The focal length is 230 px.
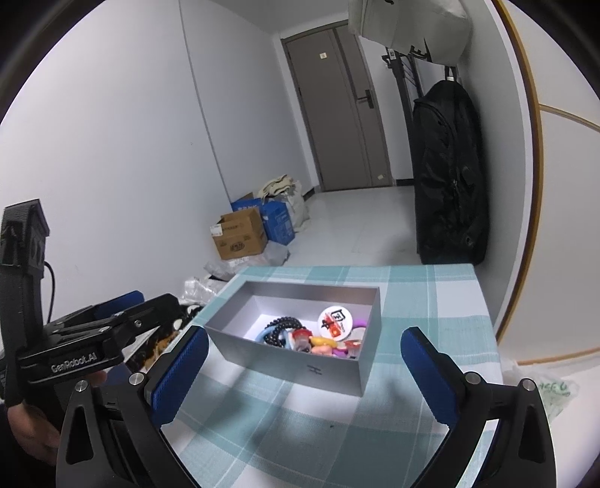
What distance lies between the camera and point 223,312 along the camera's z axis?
27.3 cm

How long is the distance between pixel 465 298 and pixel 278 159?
2.02 m

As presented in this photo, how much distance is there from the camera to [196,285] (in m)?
1.09

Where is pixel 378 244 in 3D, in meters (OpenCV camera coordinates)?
(0.429, -0.093, 1.307)

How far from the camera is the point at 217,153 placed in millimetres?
1303

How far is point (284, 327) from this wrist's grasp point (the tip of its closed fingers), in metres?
0.15

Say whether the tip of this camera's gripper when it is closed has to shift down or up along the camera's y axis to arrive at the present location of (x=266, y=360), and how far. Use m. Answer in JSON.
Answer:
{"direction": "down", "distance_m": 0.063}

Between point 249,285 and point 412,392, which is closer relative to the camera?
point 412,392

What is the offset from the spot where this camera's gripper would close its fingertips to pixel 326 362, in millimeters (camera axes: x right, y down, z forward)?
(16, 46, 46)

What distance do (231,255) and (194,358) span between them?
48.70 inches

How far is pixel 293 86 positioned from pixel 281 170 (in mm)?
1109

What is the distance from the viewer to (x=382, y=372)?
8.17 inches

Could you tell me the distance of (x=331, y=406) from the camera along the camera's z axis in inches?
7.40

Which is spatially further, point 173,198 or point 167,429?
point 173,198

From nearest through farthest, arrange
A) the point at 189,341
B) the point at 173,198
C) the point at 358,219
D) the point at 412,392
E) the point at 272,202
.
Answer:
the point at 189,341 → the point at 412,392 → the point at 173,198 → the point at 272,202 → the point at 358,219

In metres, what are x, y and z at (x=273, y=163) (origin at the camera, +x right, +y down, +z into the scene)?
(-0.279, -0.854, 1.905)

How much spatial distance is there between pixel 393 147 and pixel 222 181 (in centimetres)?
174.5

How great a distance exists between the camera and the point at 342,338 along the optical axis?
0.25m

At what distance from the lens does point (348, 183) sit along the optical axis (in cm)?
251.0

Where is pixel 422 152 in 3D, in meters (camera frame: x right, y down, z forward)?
(0.241, -0.221, 0.394)

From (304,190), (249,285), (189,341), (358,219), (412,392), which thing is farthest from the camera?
(304,190)

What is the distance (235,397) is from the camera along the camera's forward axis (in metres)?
0.22

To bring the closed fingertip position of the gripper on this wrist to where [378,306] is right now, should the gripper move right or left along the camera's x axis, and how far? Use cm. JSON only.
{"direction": "right", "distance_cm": 7.7}

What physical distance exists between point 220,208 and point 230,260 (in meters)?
0.36

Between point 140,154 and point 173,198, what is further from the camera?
point 173,198

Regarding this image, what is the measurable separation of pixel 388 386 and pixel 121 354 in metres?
0.22

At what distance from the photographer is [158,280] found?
98.5 cm
